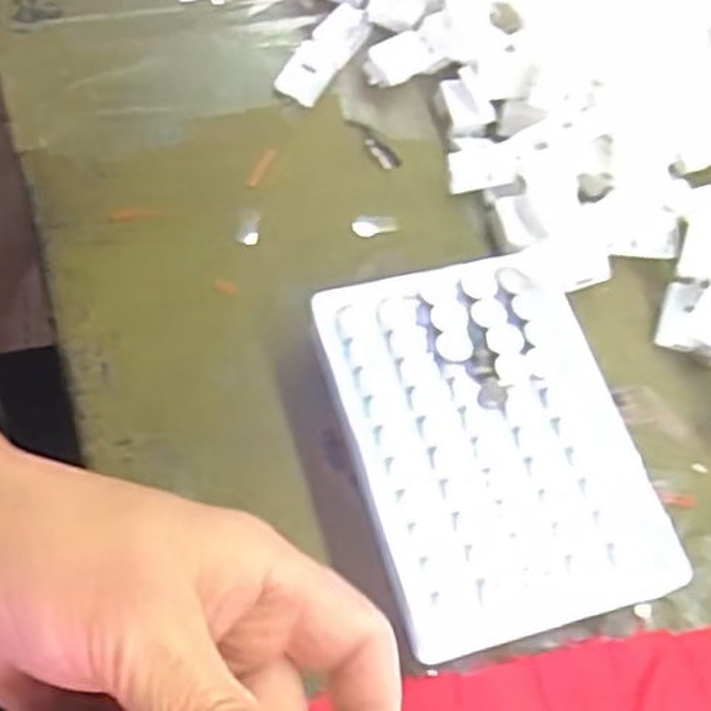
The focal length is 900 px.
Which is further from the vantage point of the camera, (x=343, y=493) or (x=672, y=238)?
(x=672, y=238)

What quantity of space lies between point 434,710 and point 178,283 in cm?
17.9

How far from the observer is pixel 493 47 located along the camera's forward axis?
400 mm

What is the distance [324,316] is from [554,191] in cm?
12.2

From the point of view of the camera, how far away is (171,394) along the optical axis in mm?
336

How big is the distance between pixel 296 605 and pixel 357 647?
0.78 inches

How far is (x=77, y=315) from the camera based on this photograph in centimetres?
33.3

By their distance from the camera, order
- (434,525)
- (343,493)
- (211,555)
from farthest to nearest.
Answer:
(343,493)
(434,525)
(211,555)

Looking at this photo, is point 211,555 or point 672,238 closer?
point 211,555

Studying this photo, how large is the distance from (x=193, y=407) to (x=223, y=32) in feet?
0.60

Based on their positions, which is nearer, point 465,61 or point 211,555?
point 211,555

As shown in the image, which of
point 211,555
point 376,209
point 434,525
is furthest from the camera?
point 376,209

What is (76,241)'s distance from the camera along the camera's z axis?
1.134 ft

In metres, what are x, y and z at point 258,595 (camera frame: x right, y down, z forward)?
(-0.024, 0.058, 0.218)

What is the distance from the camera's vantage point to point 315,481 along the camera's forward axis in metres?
0.34

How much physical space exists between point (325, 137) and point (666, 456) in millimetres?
193

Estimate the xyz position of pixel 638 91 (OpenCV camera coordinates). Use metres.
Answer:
(0.124, -0.117, 0.404)

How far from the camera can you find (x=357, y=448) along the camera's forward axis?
0.32 metres

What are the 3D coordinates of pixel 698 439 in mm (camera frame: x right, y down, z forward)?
(134, 33, 366)

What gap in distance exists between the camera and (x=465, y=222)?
392 millimetres

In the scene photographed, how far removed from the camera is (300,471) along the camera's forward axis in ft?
1.10

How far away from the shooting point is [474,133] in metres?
0.40
